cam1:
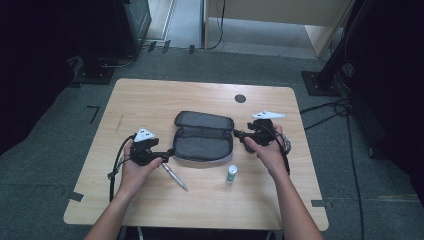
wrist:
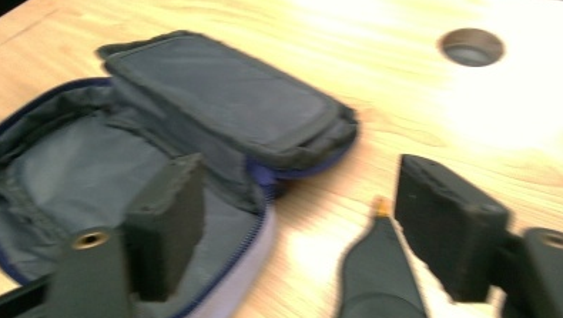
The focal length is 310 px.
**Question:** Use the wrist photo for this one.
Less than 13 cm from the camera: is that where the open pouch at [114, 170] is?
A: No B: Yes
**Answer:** A

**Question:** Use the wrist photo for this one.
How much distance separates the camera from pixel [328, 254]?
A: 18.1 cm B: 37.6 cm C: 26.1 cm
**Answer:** A

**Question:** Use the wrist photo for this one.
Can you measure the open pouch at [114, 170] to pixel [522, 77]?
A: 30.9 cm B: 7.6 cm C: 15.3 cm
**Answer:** A

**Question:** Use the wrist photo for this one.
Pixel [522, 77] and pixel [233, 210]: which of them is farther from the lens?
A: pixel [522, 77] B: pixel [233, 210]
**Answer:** A

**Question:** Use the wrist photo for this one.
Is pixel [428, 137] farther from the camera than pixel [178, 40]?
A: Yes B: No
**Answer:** B

